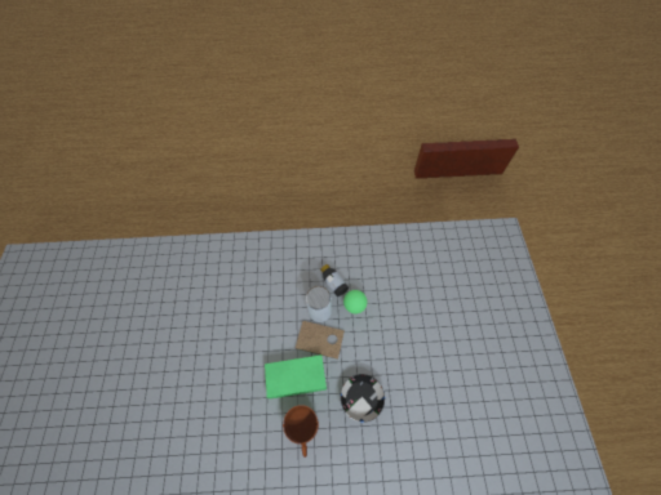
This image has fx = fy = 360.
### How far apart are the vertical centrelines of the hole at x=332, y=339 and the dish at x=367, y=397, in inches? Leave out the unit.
6.7

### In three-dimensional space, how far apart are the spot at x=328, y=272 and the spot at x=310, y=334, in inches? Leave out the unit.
7.2

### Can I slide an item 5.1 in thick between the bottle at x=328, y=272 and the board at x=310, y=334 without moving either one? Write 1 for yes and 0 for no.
0

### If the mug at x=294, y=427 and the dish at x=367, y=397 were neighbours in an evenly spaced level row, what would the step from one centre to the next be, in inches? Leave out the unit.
6.4

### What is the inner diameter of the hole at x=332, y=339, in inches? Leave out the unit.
1.2

